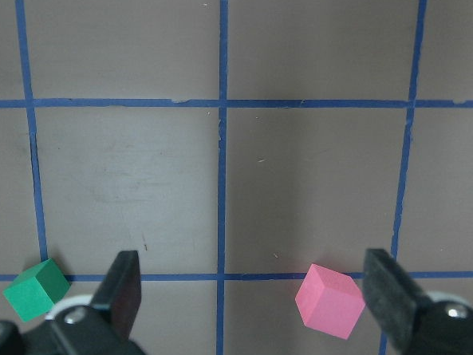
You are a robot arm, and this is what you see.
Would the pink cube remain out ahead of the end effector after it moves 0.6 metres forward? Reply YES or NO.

NO.

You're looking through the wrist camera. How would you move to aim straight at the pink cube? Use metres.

0.112 metres right; 0.186 metres down.

